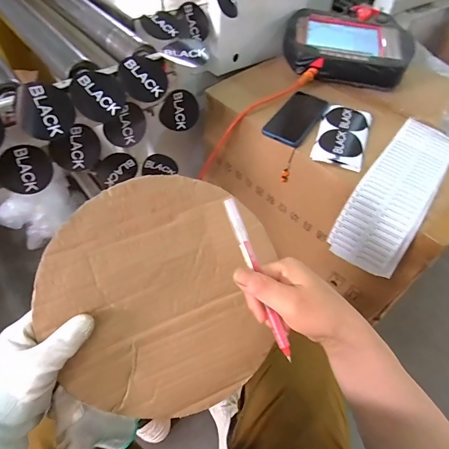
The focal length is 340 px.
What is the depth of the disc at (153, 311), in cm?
33.7
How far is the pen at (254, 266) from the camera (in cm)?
30.8
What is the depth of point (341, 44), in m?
0.74
